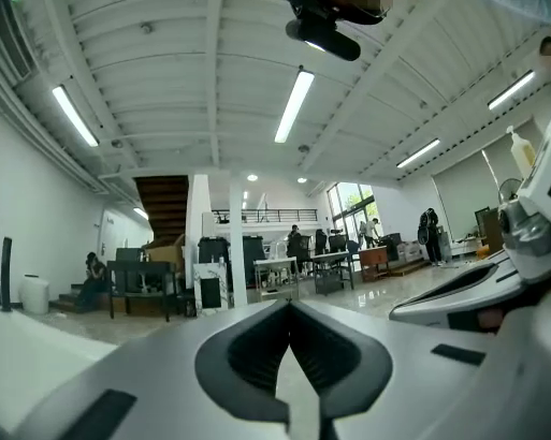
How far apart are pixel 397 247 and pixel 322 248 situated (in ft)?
8.334

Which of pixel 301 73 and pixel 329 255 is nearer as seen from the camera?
pixel 301 73

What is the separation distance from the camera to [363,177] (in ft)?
13.726

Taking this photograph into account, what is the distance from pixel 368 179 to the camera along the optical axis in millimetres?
4228

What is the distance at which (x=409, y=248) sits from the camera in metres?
3.921

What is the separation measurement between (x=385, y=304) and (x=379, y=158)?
3.384 meters

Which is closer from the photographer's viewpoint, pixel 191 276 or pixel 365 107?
pixel 365 107

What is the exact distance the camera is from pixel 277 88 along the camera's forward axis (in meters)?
1.813

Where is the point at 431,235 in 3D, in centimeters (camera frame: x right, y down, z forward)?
(386.7, 40.3, 305.0)

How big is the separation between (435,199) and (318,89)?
4582mm

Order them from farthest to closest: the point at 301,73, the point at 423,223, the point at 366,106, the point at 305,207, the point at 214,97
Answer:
the point at 305,207, the point at 423,223, the point at 366,106, the point at 214,97, the point at 301,73

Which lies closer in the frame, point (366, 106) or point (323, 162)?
point (366, 106)

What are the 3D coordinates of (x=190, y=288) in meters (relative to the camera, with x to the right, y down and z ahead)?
(-1.532, 1.224, 2.640)

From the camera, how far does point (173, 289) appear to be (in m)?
2.362

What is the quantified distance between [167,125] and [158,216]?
250.5 centimetres

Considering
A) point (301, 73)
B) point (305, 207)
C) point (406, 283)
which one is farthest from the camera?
point (305, 207)

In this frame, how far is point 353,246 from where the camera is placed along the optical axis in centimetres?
400.8

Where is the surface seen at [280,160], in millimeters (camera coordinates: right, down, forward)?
(111, -1328, 3476)

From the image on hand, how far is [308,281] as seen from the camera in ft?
10.213

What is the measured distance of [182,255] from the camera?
9.512 feet

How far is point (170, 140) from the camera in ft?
8.094

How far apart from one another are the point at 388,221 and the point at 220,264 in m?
5.497

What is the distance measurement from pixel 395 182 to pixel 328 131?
3712mm
